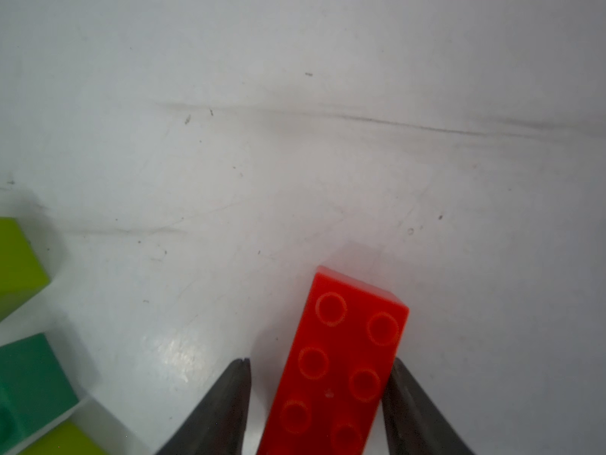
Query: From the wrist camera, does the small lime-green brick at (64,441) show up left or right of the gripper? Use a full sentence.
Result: Compared with the jaws, the small lime-green brick at (64,441) is off to the left.
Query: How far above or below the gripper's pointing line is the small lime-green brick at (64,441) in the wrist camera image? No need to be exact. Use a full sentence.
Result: Viewed through the wrist-mounted camera, the small lime-green brick at (64,441) is displaced vertically from the gripper's boresight by 26 mm down.
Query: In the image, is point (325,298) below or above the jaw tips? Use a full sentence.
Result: In the image, point (325,298) is above the jaw tips.
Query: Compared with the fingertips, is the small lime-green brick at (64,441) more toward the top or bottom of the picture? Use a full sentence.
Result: The small lime-green brick at (64,441) is closer to the bottom edge than the fingertips.
